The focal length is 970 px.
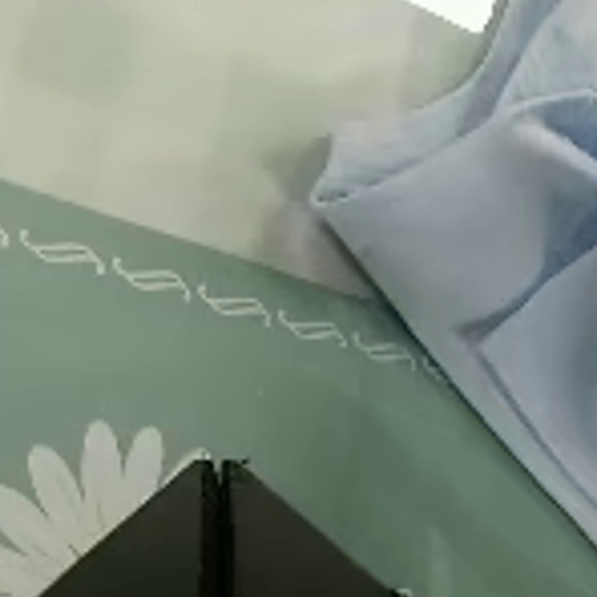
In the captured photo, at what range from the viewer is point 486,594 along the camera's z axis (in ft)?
1.32

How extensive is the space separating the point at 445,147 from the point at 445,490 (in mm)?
145

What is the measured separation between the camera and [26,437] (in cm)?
31.8

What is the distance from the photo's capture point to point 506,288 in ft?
1.41

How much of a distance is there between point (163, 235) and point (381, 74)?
12.4 cm

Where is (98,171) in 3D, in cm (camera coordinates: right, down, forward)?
(-7.1, -4.5, 34.5)

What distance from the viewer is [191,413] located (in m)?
0.35

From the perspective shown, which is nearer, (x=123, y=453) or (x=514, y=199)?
(x=123, y=453)

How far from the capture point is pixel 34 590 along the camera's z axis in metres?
0.31

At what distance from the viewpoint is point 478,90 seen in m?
0.44

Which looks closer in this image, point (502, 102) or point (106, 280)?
point (106, 280)

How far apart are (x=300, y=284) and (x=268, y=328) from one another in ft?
0.08

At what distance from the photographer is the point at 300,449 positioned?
369 millimetres

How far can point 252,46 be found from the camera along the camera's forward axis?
38.4 cm

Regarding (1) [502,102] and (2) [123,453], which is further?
(1) [502,102]

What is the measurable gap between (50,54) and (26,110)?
0.92 inches

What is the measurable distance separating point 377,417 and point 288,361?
0.04 m

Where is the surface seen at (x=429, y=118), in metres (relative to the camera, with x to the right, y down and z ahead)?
(0.055, -0.076, 0.421)

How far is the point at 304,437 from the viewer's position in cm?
37.1

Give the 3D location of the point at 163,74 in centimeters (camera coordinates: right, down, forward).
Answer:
(-5.0, -8.3, 36.3)

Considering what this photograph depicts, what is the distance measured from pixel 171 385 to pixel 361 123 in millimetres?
137
